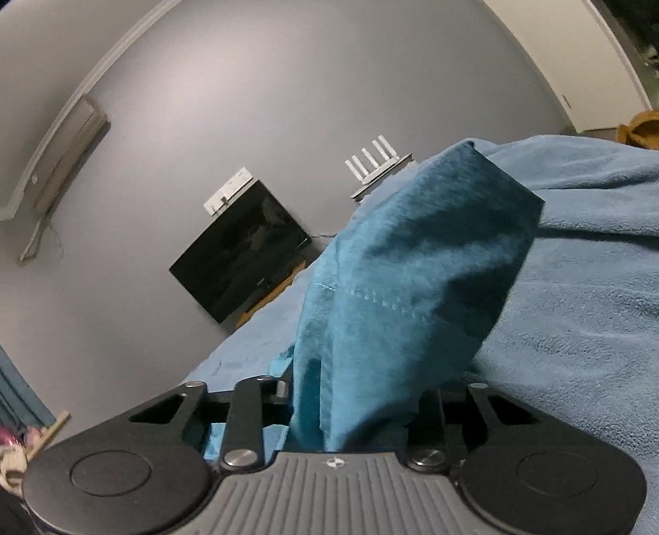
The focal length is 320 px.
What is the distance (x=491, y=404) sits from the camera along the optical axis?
7.7cm

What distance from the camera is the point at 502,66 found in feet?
5.751

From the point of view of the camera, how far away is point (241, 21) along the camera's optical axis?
172.4 centimetres

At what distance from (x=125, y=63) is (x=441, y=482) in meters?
2.816

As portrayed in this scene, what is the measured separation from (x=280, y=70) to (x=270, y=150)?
549 mm

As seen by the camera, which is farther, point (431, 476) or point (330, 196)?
point (330, 196)

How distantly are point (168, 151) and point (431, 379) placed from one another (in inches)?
89.97

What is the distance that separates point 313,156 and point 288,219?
0.428 meters

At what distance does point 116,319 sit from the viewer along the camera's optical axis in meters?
2.140

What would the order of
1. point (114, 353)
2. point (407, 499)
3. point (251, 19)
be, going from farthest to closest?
point (114, 353), point (251, 19), point (407, 499)

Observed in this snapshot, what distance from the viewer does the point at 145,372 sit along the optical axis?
223.1 centimetres

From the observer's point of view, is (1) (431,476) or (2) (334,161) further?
(2) (334,161)

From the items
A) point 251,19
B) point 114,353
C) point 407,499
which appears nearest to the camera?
point 407,499

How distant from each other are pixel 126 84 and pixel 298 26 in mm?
1301

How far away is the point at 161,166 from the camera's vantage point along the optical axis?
6.328ft

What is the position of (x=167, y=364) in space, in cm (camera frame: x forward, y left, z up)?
(220.9, 123.4, -72.0)

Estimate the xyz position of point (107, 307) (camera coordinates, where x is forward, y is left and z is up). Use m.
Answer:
(2.120, 1.734, -0.284)

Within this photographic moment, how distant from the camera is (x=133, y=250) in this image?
2040 mm

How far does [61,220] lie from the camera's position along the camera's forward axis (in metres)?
1.982

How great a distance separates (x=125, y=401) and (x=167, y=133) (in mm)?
2011

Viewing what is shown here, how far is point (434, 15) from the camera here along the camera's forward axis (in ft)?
5.548

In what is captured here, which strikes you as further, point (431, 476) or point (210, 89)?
point (210, 89)

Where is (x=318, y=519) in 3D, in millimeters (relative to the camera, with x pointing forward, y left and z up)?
(41, 2, -39)
